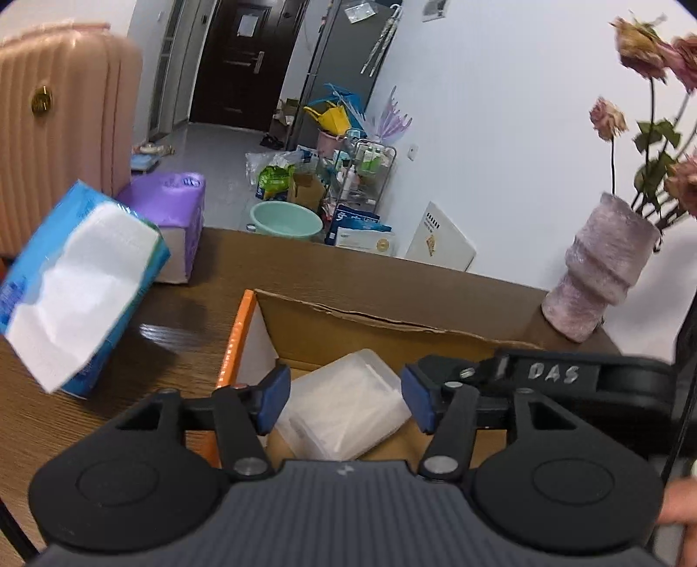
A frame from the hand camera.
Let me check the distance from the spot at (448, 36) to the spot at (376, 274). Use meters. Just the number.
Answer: 1.69
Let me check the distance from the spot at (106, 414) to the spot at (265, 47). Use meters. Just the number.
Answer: 4.52
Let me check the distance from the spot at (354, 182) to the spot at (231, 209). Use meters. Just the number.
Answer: 0.86
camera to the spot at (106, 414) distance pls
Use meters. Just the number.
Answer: 0.17
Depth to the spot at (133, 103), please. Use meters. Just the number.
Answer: 0.26
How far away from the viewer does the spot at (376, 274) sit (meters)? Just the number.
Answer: 0.41
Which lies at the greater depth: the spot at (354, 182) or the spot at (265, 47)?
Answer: spot at (265, 47)
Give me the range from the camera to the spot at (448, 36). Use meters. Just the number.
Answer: 1.30
